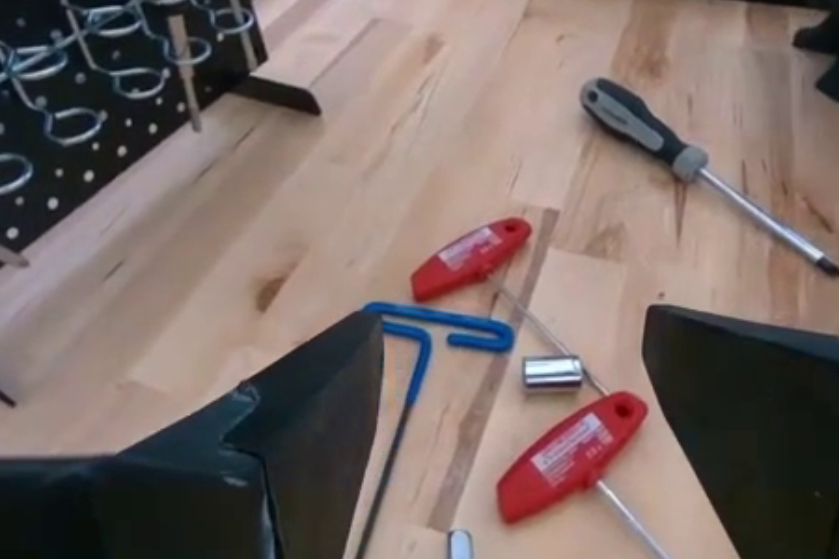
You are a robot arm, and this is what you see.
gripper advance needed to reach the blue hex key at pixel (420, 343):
17 cm
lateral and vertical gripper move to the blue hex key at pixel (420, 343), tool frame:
3 cm to the left and 10 cm down
